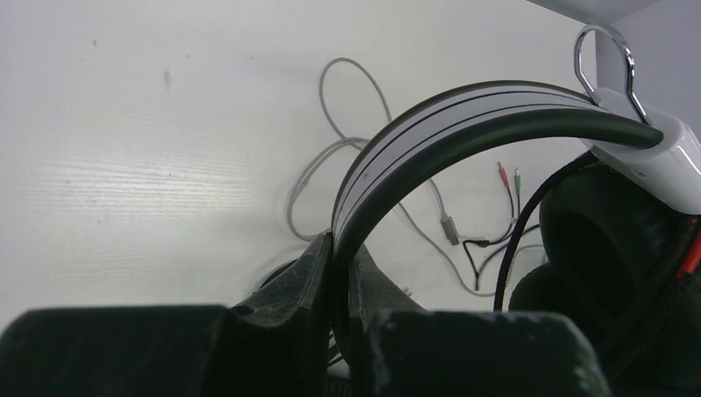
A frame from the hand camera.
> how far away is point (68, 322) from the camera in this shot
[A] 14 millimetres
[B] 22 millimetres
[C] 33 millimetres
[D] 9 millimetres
[C]
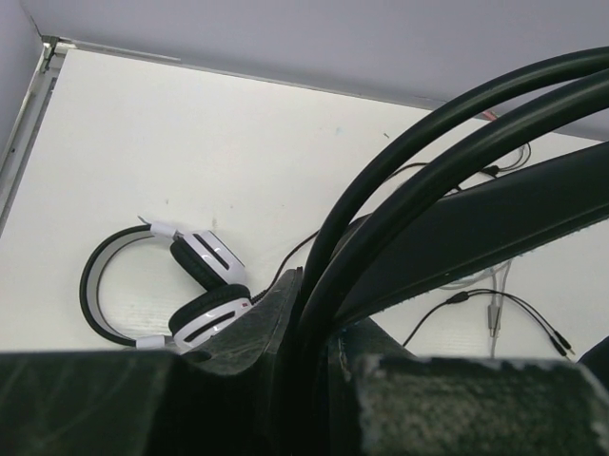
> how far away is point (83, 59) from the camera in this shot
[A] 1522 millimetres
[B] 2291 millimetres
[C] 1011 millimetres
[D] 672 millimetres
[D]
